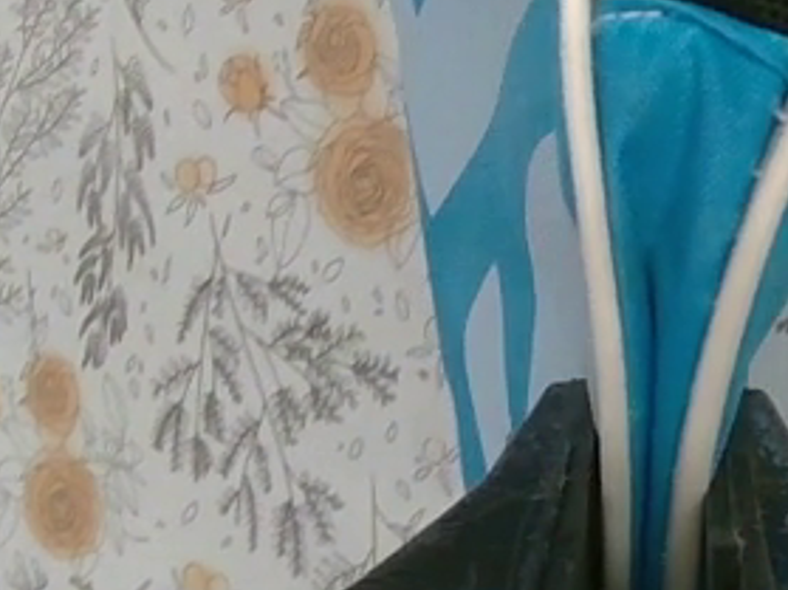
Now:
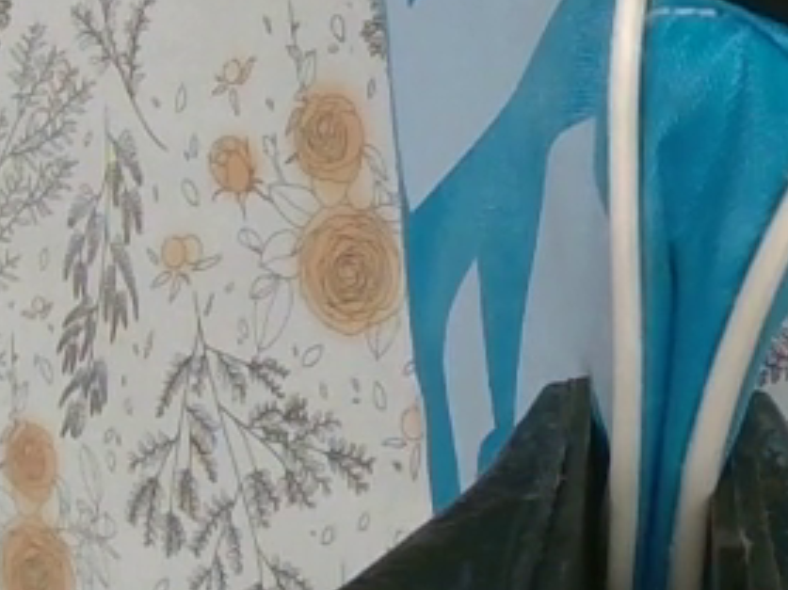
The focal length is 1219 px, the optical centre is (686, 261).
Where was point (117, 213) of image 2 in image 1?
[128, 139]
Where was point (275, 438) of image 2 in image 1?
[298, 356]
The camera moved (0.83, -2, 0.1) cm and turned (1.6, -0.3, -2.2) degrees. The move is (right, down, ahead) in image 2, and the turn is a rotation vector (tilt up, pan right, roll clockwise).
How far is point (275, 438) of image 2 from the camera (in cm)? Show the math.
In image 1: (298, 356)
Lens distortion: small
Without the rotation = (298, 356) rotated by (-1.6, 0.3, 2.2) degrees = (300, 375)
Disparity in y = 375 − 438 = -63 px
Pixels from centre = 375 − 261 = 114 px
Depth = (focal length × move down − pixels from centre × move ahead) / disparity = (1219 × (-2) − 114 × 0.1) / (-63) = (-2438 − 11.4) / (-63) = -2449.4 / (-63) = 38.9 cm
